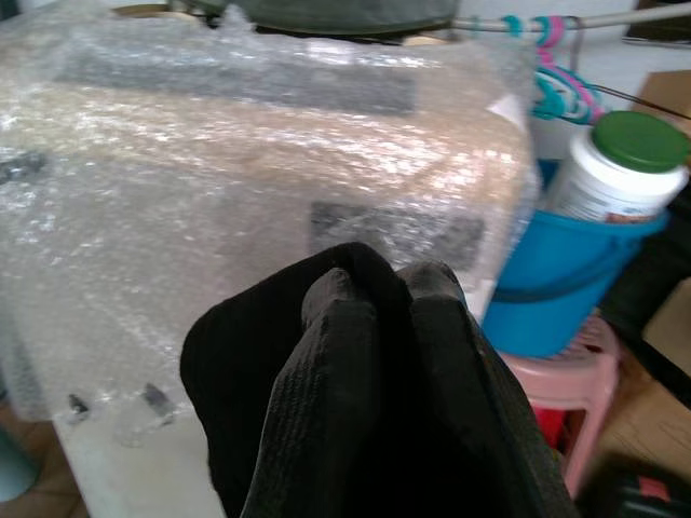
The spot at (x=496, y=152) has a depth from the camera of thirteen inches.
The spot at (x=481, y=251) has a depth from the camera of fourteen inches.
The spot at (x=111, y=296) has a depth from the camera of fifteen inches.
The spot at (x=635, y=440) has a depth from the camera of thirty inches.
The spot at (x=390, y=103) has a depth from the camera of thirteen inches.
The spot at (x=462, y=242) has a depth from the camera of fourteen inches.
The spot at (x=208, y=46) is at a depth of fourteen inches.
